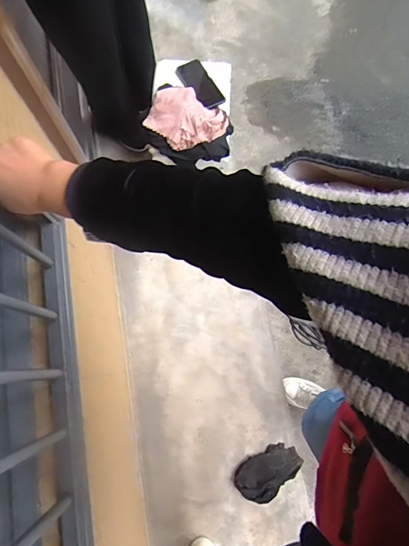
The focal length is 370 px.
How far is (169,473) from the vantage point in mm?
1169

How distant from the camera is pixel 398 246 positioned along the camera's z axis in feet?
0.66

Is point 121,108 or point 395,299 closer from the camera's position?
point 395,299

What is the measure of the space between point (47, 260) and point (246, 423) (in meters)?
0.85

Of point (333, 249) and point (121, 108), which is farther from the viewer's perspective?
point (121, 108)

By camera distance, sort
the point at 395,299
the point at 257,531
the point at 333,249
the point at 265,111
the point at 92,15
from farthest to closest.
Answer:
the point at 265,111 → the point at 257,531 → the point at 92,15 → the point at 333,249 → the point at 395,299

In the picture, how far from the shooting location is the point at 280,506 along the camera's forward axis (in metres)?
1.16

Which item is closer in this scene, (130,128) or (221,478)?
(221,478)

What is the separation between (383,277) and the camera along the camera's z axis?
0.652ft

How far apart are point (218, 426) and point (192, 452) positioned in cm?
11.3

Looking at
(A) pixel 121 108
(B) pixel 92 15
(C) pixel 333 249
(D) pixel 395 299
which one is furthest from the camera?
(A) pixel 121 108

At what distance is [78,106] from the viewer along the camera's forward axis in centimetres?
137.3

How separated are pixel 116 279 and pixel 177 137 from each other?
0.51 meters

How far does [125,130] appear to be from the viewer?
1380mm

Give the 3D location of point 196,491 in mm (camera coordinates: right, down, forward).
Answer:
(-26, 691, 1165)

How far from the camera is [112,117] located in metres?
1.29

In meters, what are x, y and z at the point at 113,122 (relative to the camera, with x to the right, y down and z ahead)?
(-0.323, -0.534, 1.309)

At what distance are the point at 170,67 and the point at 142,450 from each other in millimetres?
1183

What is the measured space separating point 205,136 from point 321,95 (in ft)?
3.29

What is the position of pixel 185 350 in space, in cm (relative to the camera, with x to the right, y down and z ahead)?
(-6.3, 26.1, 124.0)

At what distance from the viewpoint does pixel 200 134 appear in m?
1.00

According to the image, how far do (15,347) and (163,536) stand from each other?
2.718 ft

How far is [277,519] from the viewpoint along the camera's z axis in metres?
1.16
